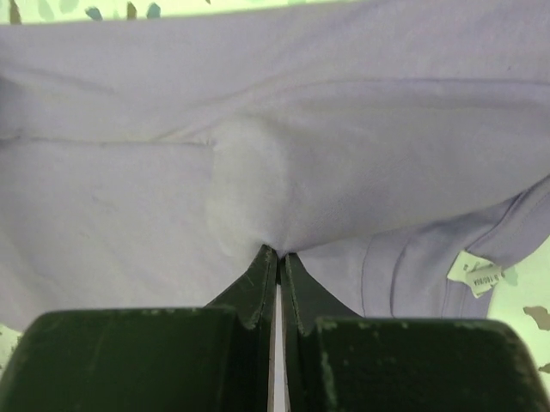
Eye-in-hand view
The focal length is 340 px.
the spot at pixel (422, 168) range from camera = 19.5cm.
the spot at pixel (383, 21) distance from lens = 18.8cm.
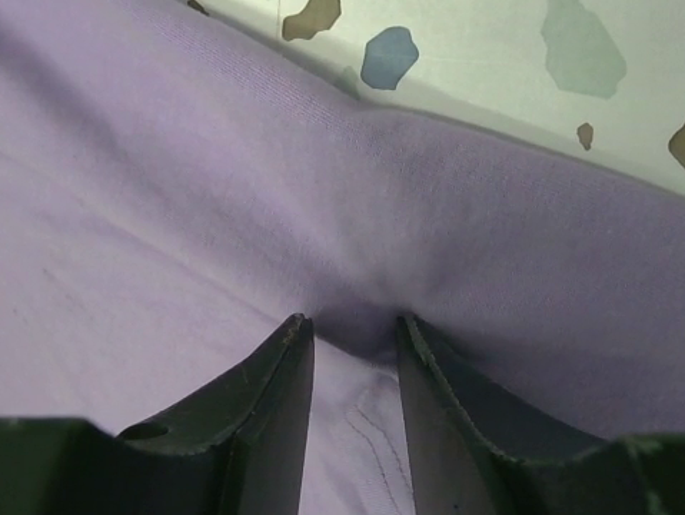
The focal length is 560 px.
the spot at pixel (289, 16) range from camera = 13.5cm.
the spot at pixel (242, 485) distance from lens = 6.6cm.
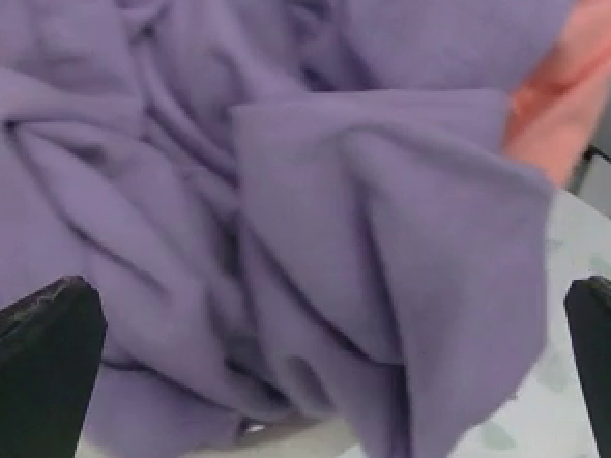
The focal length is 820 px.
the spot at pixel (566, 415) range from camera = 35.0cm.
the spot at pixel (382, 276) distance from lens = 18.6cm.
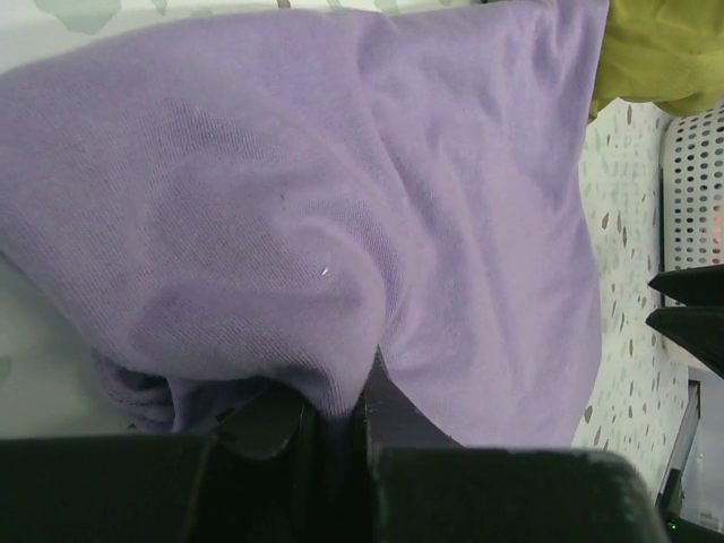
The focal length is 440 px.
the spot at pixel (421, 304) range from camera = 16.8cm.
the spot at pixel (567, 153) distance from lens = 24.2cm.
